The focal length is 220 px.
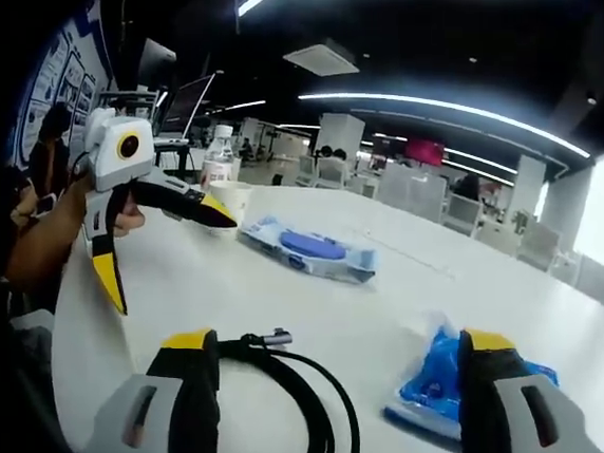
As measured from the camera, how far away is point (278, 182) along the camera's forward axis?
15.363 feet

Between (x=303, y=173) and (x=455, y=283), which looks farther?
(x=303, y=173)

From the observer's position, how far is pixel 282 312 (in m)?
0.213

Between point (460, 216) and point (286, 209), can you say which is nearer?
point (286, 209)

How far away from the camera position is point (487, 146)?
3.646 meters

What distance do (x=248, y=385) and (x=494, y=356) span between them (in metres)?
0.151

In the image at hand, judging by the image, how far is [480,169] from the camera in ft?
12.794

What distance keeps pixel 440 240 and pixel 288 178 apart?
14.049ft

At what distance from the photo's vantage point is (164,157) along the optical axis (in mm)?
1599

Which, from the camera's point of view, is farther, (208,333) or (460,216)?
(460,216)

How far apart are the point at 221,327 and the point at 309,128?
5449 mm

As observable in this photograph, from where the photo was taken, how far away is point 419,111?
155.11 inches

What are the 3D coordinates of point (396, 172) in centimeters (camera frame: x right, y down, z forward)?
(63.1, -37.3, 139.8)

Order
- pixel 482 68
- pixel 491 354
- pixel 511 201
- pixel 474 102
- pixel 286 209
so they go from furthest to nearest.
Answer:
1. pixel 511 201
2. pixel 474 102
3. pixel 482 68
4. pixel 286 209
5. pixel 491 354

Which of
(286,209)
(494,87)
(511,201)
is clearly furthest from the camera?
(511,201)

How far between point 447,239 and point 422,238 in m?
0.153

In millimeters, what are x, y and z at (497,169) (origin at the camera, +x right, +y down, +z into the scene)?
(4520, -1435, 3660)

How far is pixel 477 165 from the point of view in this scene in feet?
12.847

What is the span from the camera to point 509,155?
339.0cm

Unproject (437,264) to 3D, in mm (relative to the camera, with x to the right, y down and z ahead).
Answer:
(282, 79, 405)

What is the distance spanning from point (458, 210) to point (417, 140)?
1401mm

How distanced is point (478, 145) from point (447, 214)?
330.5 cm

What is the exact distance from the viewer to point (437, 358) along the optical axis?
0.110 meters
